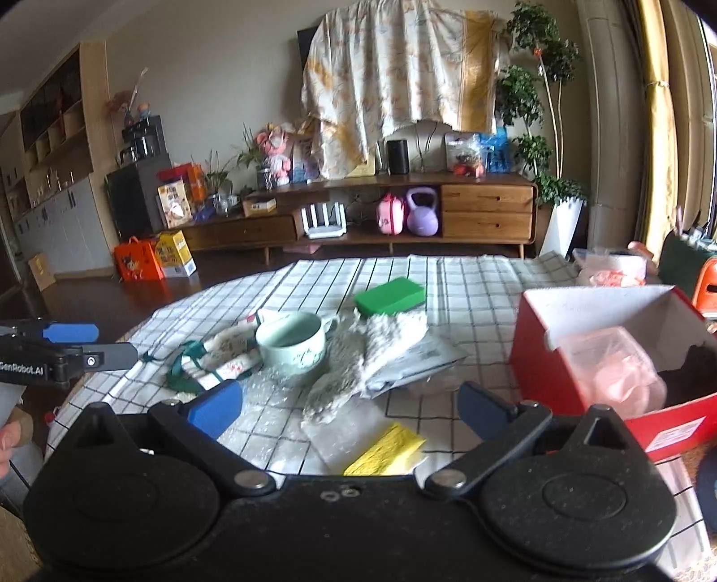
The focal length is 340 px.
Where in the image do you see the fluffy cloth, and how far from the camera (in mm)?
[381,345], 353 mm

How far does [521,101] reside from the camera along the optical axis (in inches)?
49.54

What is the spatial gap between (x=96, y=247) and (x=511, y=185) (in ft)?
10.572

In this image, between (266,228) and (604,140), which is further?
(266,228)

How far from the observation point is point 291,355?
1.207 ft

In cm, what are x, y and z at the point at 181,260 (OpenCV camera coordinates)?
(-113.6, -29.1, 200.8)

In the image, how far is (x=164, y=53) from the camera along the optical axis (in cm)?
166.8

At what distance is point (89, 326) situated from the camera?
23.3 cm

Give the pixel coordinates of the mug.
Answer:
(291, 345)

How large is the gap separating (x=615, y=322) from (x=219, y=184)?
2.373 m

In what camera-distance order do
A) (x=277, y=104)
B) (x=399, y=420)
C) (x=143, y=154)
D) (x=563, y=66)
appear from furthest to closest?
(x=143, y=154), (x=277, y=104), (x=563, y=66), (x=399, y=420)

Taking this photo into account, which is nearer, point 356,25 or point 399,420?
point 399,420

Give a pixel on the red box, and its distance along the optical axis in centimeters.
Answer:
(544, 358), 28.2 centimeters

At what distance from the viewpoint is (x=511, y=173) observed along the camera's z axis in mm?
1601

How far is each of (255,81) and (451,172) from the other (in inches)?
53.30

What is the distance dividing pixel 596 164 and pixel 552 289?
157.4cm

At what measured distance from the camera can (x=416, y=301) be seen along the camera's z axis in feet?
1.725

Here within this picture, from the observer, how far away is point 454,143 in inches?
58.12

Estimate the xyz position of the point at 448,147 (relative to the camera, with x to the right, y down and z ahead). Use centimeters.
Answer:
(54.5, -88.4, 168.4)

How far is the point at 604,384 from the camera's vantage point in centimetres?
22.6
